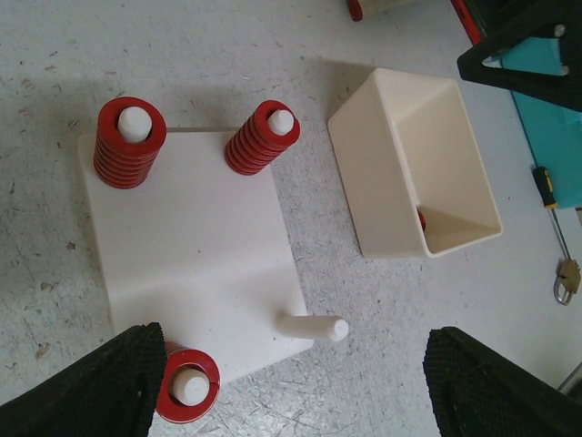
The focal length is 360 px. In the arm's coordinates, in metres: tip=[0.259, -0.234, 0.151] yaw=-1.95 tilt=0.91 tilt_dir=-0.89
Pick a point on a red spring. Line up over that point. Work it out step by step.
Red spring: at (122, 163)
Going straight down, the gripper lands at: (178, 341)
Error right in the picture ≈ -0.045 m
Error up in the picture ≈ 0.085 m
Picture right, in the arm's axes = (cos(yaw), sin(yaw)) = (cos(-1.95), sin(-1.95)) = (-0.370, -0.929)
Picture up, in the arm's axes = (-sin(yaw), cos(yaw)) = (0.929, -0.370)
Move = error right × picture right + error up × picture up = -0.045 × (-0.370, -0.929) + 0.085 × (0.929, -0.370) = (0.096, 0.010) m
Target = tip + move = (0.259, -0.234) + (0.096, 0.010) = (0.355, -0.224) m
Length of the move = √(0.096² + 0.010²) = 0.097 m
Already lined up (within 0.02 m)? 0.097 ≥ 0.02, so no
